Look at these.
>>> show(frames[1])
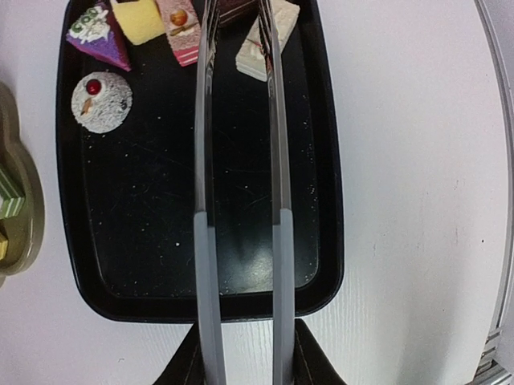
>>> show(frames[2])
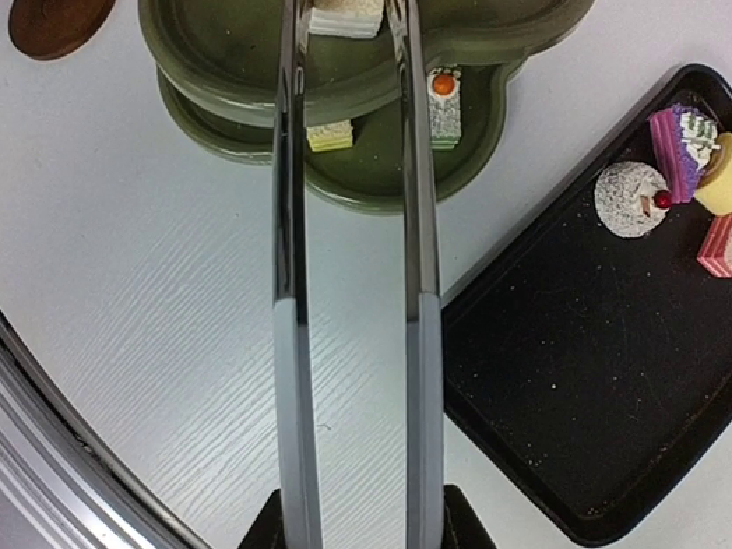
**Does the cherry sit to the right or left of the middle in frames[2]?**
Right.

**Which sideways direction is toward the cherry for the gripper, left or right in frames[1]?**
Left.

